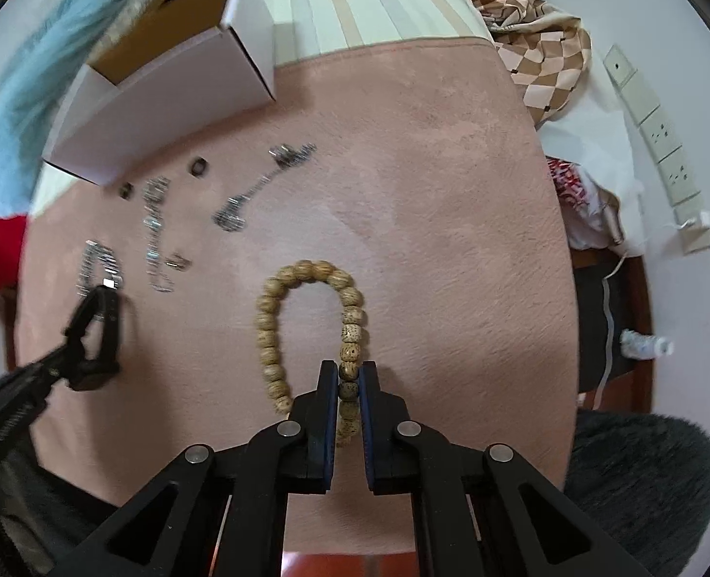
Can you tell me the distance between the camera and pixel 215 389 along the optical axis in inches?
5.79

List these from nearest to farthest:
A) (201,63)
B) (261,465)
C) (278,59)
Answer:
1. (261,465)
2. (201,63)
3. (278,59)

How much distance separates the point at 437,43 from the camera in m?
0.15

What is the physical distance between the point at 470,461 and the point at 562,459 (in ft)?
0.37

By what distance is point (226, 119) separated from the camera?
0.17m

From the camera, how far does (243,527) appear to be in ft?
0.13

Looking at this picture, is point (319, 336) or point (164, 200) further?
point (164, 200)

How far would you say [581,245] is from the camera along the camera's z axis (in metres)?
0.50

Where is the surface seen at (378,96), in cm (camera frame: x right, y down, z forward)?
(1.5, -11.7, 15.5)

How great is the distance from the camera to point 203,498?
0.160 feet

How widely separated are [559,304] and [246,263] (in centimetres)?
16.7

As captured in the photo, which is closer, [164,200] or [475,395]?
[475,395]

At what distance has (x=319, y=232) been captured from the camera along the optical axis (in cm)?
14.9

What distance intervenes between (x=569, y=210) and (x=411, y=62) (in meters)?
0.45

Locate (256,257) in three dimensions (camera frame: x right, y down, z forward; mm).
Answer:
(-52, -17, 152)

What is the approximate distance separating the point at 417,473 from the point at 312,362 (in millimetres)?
88

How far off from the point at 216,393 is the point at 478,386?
13.8 cm

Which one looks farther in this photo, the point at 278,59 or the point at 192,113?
the point at 278,59

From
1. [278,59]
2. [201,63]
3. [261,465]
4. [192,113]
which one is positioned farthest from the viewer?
[278,59]

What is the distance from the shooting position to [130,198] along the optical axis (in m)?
0.17

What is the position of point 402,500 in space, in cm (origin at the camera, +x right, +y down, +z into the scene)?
(2.5, 11.0, 12.6)

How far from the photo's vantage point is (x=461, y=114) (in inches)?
5.76

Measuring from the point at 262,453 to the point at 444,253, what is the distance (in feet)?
0.38
